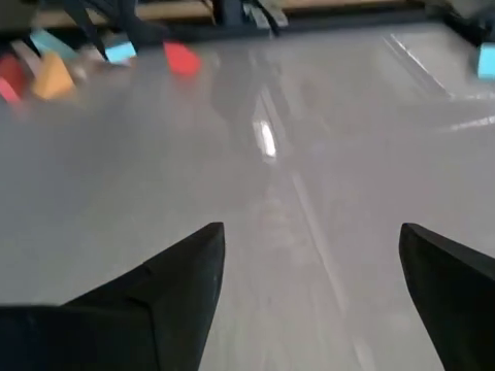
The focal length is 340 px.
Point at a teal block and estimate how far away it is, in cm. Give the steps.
Position in the image: (492, 51)
Opposite edges: (488, 78), (493, 43)
Size in the image = √((493 − 488)² + (78 − 43)²) = 35 px
Actual size ≈ 4.6 cm
Distance = focal length × actual size / size in the image = 340 × 4.6 / 35 = 44.7 cm
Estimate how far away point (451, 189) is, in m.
0.32
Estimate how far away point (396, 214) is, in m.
0.30
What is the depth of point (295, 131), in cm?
37.7
